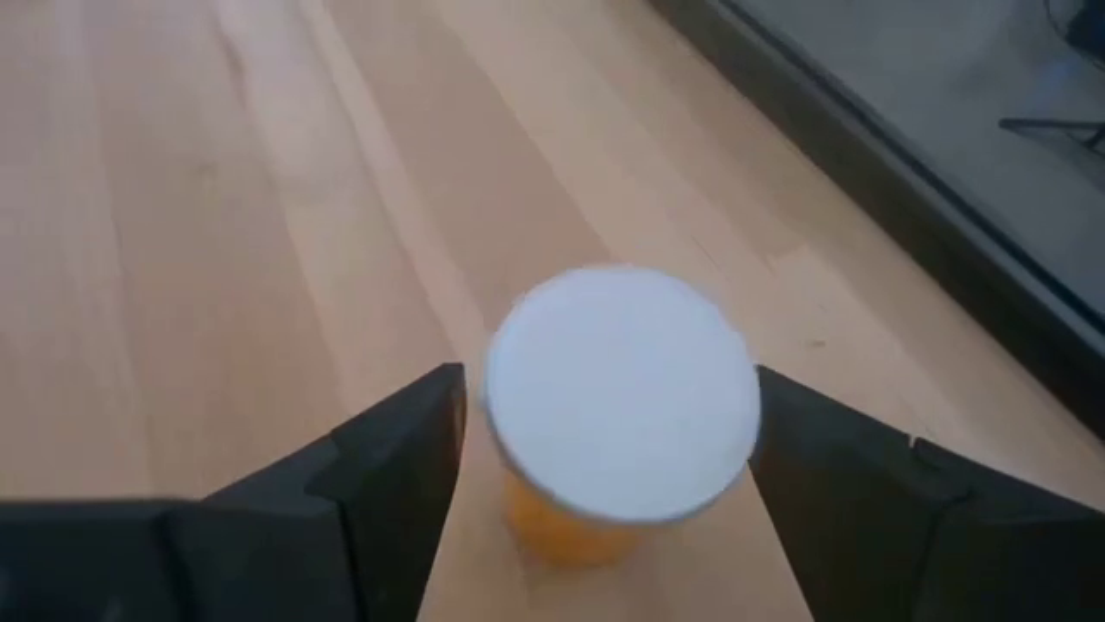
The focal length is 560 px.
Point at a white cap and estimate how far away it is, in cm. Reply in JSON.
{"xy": [624, 387], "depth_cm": 10.0}
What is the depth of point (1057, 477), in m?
0.165
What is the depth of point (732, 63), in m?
0.262
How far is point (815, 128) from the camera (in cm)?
23.6
